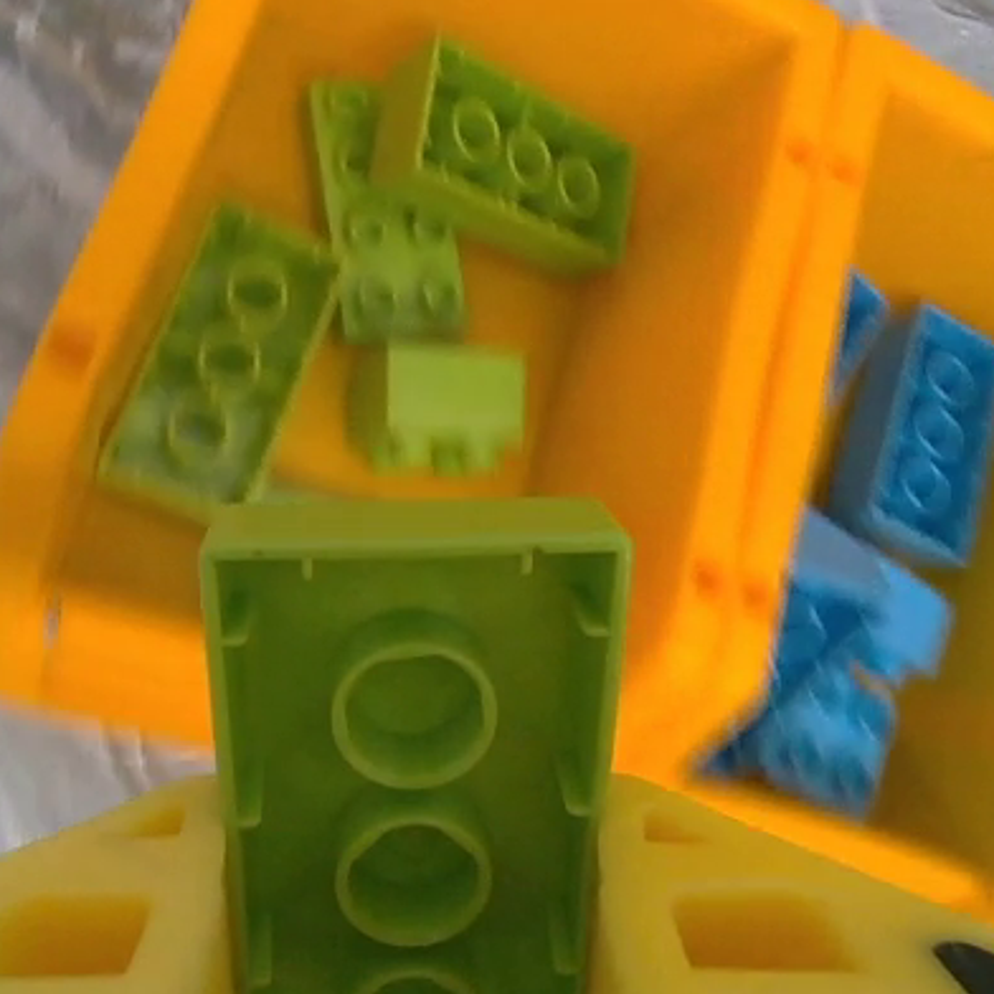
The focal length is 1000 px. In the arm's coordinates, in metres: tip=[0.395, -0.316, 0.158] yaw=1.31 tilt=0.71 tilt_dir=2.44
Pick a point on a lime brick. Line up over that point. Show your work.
Lime brick: pixel (414, 772)
Where the gripper would land: (409, 842)
Offset right in the picture ~ -0.006 m
Offset up in the picture ~ 0.009 m
Picture right, in the arm's axes = (cos(yaw), sin(yaw)) = (cos(1.31), sin(1.31)) = (0.258, 0.966)
Picture up, in the arm's axes = (-sin(yaw), cos(yaw)) = (-0.966, 0.258)
Move = offset right * picture right + offset up * picture up = -0.006 * (0.258, 0.966) + 0.009 * (-0.966, 0.258) = (-0.010, -0.003) m
New position = tip + move = (0.395, -0.316) + (-0.010, -0.003) = (0.385, -0.319) m
Length of the move = sqrt((-0.010)**2 + (-0.003)**2) = 0.010 m
Lined up before moving (within 0.02 m)? 0.010 < 0.02, so yes
